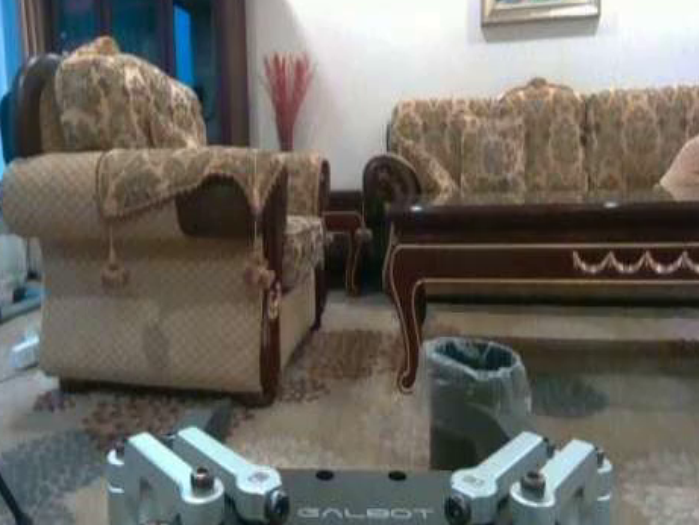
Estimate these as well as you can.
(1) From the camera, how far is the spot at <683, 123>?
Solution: 3.1m
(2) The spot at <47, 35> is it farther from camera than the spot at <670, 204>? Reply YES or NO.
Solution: YES
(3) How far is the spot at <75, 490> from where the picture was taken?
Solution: 1.3m
